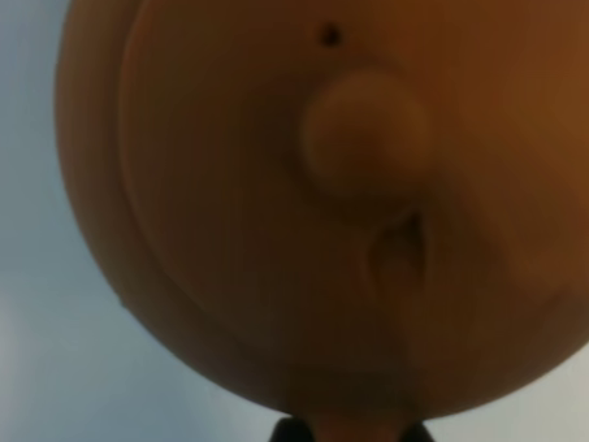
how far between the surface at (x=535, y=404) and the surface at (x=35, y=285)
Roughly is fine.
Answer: around 136mm
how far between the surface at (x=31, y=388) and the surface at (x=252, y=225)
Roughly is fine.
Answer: around 146mm
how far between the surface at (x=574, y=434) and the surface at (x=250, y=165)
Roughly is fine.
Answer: around 147mm
